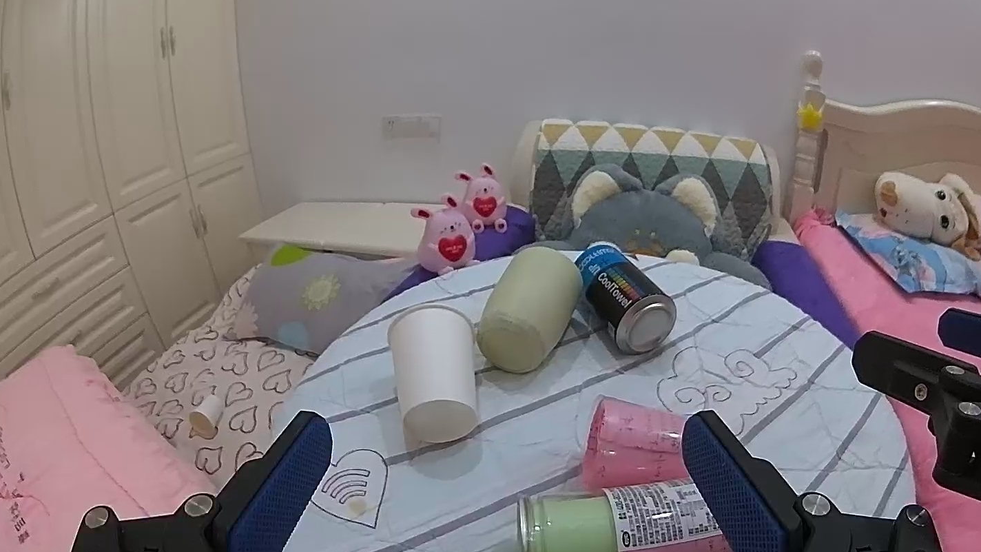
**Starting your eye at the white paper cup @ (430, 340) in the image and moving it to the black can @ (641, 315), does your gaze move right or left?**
Right

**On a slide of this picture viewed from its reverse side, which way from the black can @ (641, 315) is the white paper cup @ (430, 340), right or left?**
Right

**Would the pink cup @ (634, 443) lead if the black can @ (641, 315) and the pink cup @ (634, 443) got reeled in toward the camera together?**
Yes

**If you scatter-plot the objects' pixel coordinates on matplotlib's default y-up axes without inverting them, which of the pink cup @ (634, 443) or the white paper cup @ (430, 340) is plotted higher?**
The pink cup

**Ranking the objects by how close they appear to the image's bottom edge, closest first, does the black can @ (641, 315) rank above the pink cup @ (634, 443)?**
No

